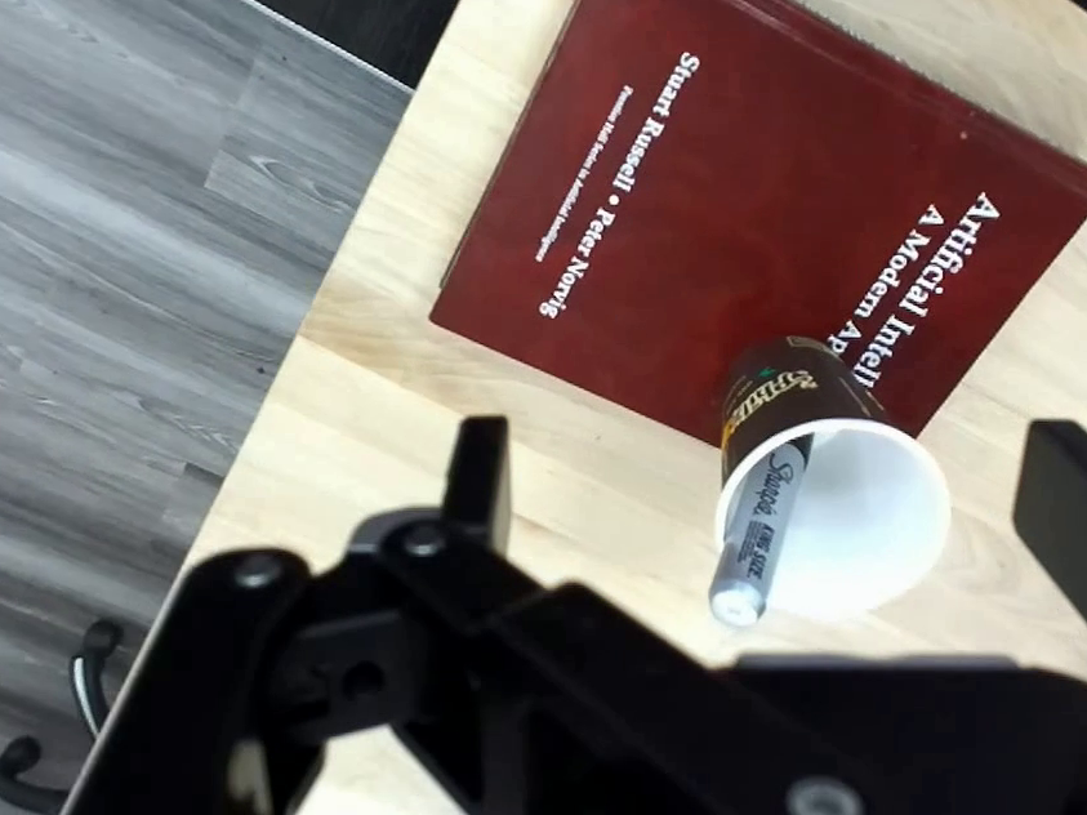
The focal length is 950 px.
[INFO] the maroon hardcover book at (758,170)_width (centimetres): 24.0
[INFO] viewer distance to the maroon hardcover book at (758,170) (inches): 16.1
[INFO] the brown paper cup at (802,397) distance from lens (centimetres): 37.0
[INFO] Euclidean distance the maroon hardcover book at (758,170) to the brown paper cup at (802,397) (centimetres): 10.5
